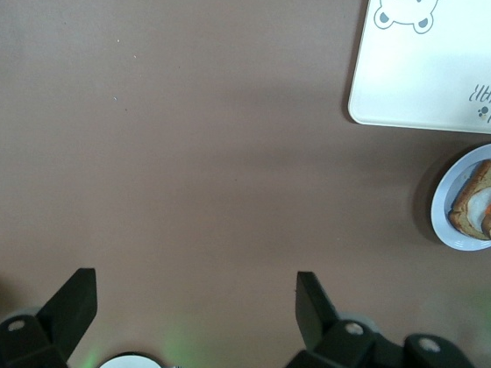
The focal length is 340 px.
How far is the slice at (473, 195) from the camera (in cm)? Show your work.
True span ≈ 13.5 cm
Edges: (468, 235), (478, 164)
Span in pixels = √((478 − 468)² + (235 − 164)²) = 72 px
Depth = focal length × true span ÷ span in pixels = 340 × 13.5 ÷ 72 = 63.8 cm
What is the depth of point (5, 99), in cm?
50.1
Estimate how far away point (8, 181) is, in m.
0.537
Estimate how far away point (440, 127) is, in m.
0.609
